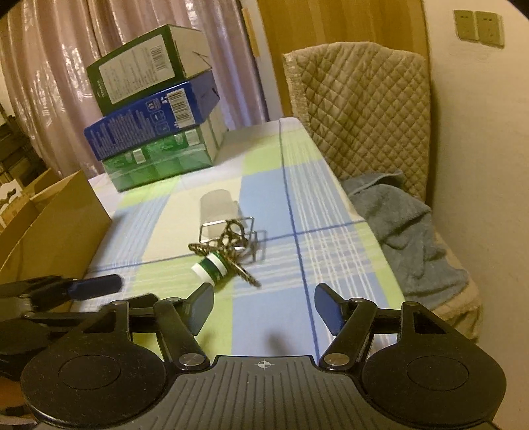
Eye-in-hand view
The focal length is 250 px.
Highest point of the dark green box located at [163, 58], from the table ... 30.2 centimetres.
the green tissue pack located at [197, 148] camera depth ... 46.9 centimetres.
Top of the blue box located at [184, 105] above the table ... 17.8 centimetres.
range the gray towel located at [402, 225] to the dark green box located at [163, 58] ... 64.6 centimetres.
